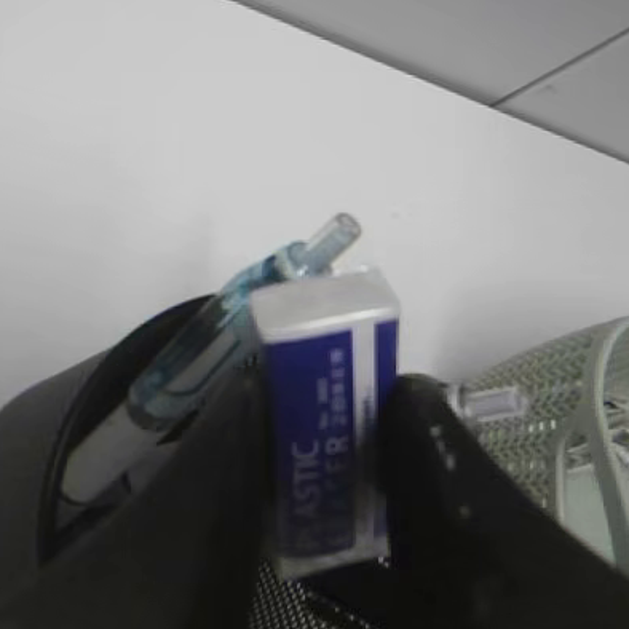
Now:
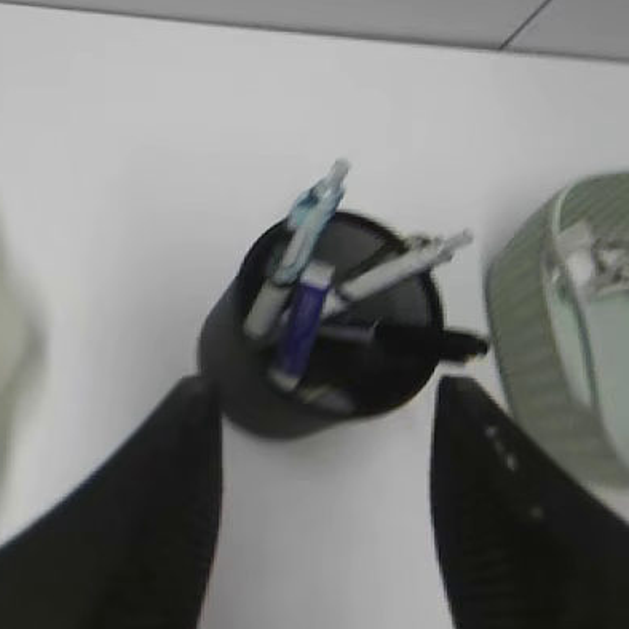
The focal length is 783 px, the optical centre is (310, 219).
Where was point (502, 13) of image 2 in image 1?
[520, 57]
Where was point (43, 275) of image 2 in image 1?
out of view
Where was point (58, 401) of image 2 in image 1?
out of view
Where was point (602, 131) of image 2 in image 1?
[595, 241]
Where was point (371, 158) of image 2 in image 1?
[313, 208]
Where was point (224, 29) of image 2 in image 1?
out of view
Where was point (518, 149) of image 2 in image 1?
[498, 240]
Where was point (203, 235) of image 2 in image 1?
[31, 270]
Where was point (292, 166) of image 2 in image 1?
[200, 193]
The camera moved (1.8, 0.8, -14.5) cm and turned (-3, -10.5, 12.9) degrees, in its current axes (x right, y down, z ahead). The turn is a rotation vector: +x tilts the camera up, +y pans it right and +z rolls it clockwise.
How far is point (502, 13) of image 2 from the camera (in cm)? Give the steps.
In image 1: (520, 57)
Lens distortion: small
With the camera's turn undone = (520, 57) rotated by (3, 10.5, -12.9) degrees = (636, -62)
Disparity in x = 636 - 502 = 134 px
Pixels from centre = 636 - 310 = 326 px
Depth = (focal length * move right - pixels from centre * move ahead) / disparity = (783 * 1.8 - 326 * (-14.5)) / 134 = (1409.4 - (-4727)) / 134 = 6136.4 / 134 = 45.8 cm
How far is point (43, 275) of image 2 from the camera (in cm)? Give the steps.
In image 1: out of view, so can't triangulate
Estimated depth ≈ 36.3 cm
